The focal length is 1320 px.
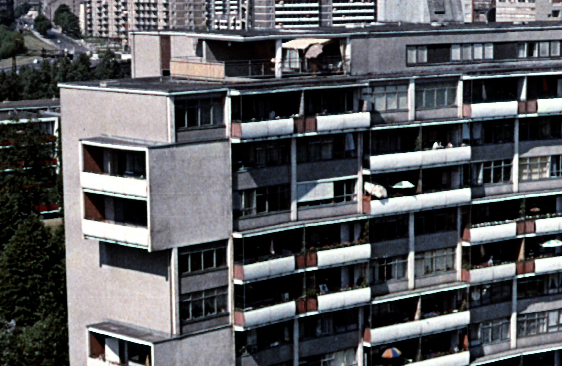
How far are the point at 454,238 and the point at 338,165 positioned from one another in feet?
31.4

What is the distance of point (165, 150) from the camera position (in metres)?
64.3

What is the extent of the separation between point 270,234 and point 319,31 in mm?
14889

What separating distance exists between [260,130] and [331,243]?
327 inches

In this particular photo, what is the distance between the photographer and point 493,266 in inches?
3066

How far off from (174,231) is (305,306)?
30.2 ft

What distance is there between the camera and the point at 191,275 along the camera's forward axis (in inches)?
2603

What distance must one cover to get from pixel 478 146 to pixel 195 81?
17355 mm

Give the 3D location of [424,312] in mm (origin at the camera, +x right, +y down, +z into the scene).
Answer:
(8289, 7473, 76022)

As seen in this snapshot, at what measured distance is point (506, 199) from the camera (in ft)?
257

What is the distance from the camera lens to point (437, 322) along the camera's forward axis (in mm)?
75346

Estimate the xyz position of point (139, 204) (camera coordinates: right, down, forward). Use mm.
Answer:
(-6953, 1045, 65703)

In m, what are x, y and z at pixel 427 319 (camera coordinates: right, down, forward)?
(8.36, 7.79, 75.14)

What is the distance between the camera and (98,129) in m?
68.3

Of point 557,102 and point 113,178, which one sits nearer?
point 113,178

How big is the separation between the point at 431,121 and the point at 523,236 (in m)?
9.81

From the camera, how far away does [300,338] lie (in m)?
70.9

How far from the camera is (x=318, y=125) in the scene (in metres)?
70.1

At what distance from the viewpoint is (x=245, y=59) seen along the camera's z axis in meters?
74.2
